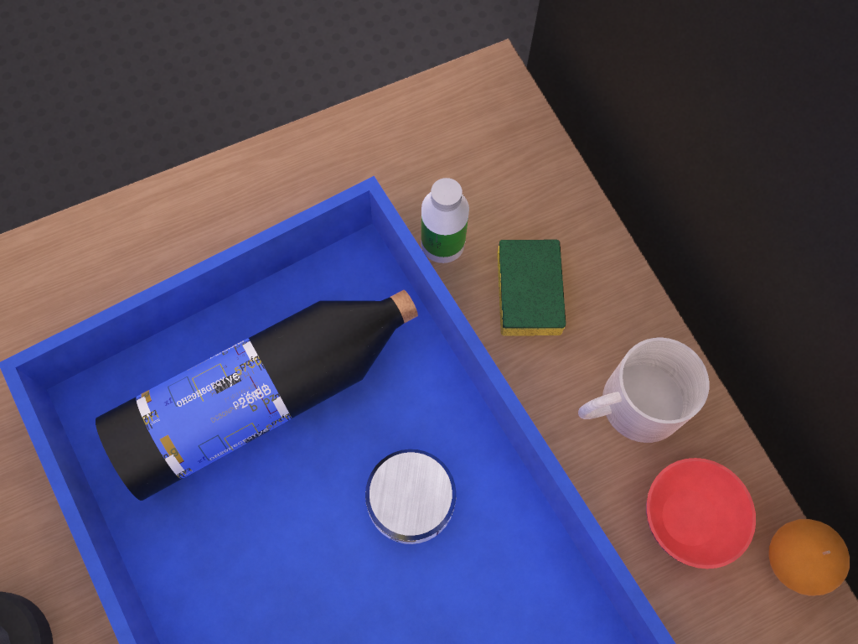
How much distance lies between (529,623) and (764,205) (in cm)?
43.4

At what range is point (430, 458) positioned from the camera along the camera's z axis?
80.5 cm

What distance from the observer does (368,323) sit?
0.813 meters

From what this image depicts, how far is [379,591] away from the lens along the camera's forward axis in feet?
2.608

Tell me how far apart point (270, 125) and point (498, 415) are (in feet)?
3.847

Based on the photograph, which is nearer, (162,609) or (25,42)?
(162,609)

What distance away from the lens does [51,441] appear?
30.68 inches

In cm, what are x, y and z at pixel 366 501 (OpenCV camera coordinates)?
(-5.8, 16.6, 79.3)

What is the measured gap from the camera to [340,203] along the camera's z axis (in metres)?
0.860

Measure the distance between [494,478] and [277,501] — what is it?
21.1cm

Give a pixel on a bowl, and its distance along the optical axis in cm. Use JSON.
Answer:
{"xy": [700, 513], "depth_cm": 82.5}

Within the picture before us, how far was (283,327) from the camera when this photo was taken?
0.803 m

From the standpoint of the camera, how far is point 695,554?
803 millimetres

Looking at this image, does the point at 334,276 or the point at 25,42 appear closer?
the point at 334,276

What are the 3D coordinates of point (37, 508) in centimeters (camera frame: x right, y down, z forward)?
(-37.6, 17.9, 82.0)

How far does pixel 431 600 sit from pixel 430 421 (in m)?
0.171

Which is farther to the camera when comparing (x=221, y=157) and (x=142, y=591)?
(x=221, y=157)

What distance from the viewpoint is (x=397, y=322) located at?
837 mm
